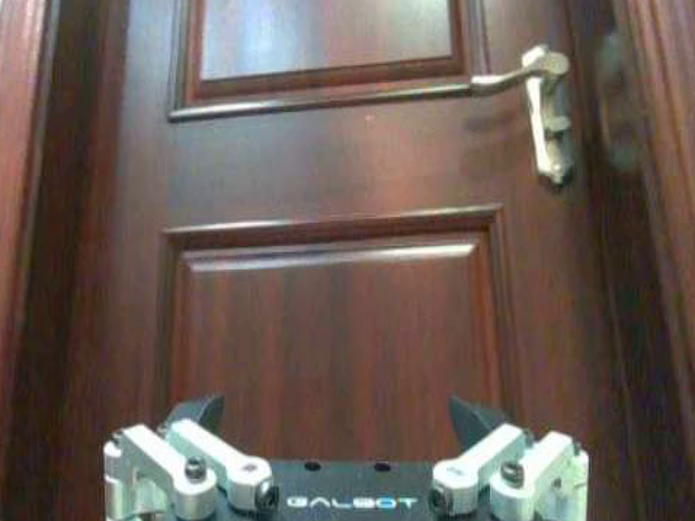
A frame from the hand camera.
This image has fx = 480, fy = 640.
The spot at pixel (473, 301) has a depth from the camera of 59.0 centimeters.
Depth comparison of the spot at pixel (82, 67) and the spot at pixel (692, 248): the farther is the spot at pixel (82, 67).
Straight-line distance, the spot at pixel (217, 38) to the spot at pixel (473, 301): 45.5 centimeters.
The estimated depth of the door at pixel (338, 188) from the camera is 62.2 centimeters.
